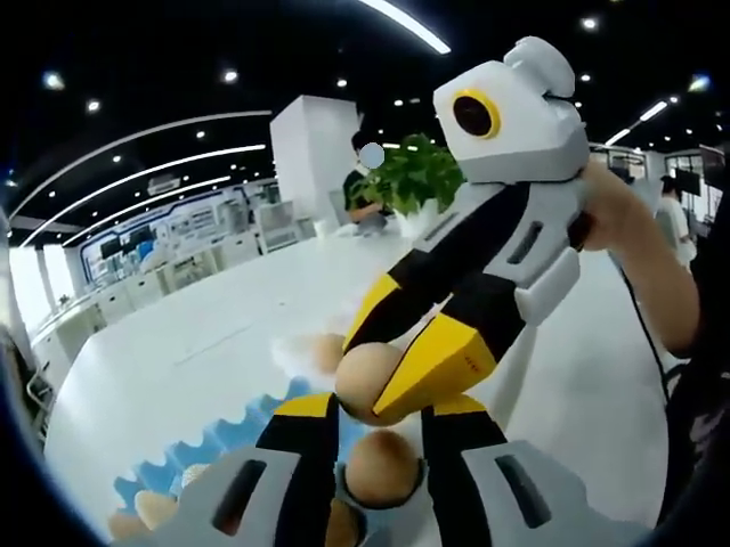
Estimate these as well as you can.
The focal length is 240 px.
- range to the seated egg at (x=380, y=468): 9.4 cm
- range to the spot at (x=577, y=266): 6.9 cm
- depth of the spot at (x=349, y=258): 66.8 cm
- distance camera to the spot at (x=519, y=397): 16.3 cm
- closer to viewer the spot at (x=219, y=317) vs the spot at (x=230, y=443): the spot at (x=230, y=443)
